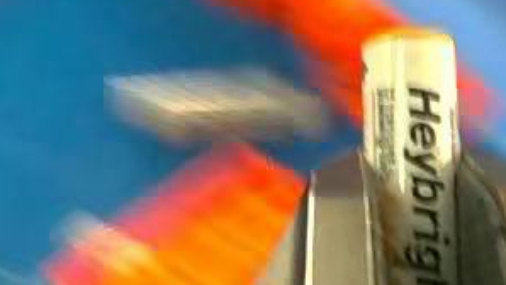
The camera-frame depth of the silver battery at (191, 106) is 19.0 cm.
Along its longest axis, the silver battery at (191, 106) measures 6.0 cm.
